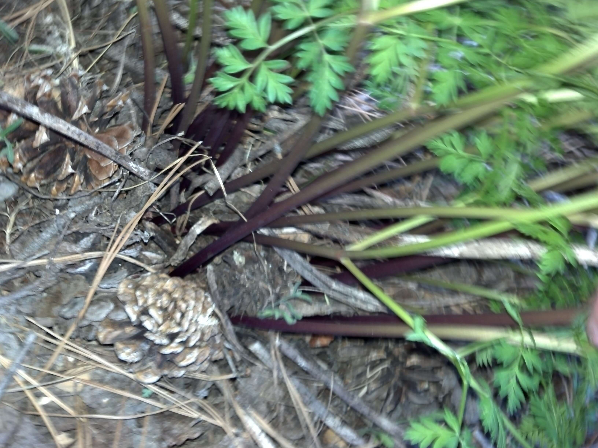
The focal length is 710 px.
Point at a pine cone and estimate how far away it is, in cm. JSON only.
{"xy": [164, 327], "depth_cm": 41.7}
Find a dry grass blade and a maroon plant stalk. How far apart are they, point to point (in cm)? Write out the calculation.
Dry grass blade: at (119, 246), depth ≈ 42.9 cm
Maroon plant stalk: at (398, 325), depth ≈ 40.9 cm
Difference in the image plane ≈ 17.1 cm
Depth difference = 42.9 - 40.9 = 2.0 cm
Distance = √(difference in the image plane² + depth difference²) = √(17.1² + 2.0²) = 17.2 cm
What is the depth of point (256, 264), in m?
0.450
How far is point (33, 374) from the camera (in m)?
0.412
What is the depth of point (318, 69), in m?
0.349
